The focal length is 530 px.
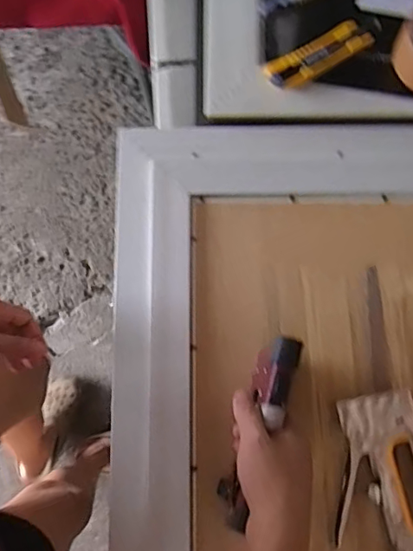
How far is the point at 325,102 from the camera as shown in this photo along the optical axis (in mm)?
610

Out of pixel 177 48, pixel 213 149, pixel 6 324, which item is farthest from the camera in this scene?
pixel 177 48

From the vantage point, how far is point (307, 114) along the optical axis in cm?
61.0

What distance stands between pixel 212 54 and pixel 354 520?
55.1cm

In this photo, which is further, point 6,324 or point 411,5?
point 411,5

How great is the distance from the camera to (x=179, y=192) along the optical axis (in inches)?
23.58

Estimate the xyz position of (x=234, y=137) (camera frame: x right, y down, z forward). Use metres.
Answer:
(0.032, -0.160, 0.612)

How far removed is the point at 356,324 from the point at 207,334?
0.162 meters

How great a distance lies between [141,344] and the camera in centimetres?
57.1

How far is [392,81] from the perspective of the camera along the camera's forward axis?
620 millimetres

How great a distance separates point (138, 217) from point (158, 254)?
0.155ft

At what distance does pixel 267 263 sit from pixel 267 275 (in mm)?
14

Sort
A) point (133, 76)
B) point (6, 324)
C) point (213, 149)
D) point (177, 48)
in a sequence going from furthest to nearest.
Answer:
point (133, 76)
point (177, 48)
point (213, 149)
point (6, 324)

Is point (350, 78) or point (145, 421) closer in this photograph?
point (145, 421)

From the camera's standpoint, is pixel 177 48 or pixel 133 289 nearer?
pixel 133 289

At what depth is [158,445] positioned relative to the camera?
1.810ft

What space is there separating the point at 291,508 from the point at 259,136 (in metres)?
0.402

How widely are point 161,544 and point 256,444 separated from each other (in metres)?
0.199

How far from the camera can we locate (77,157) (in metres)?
1.397

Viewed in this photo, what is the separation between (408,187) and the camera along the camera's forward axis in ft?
1.993

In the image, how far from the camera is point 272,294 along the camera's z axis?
22.85 inches

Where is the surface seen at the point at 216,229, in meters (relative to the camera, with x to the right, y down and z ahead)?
(0.011, -0.052, 0.594)

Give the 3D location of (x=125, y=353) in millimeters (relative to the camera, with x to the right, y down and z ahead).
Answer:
(-89, 84, 569)
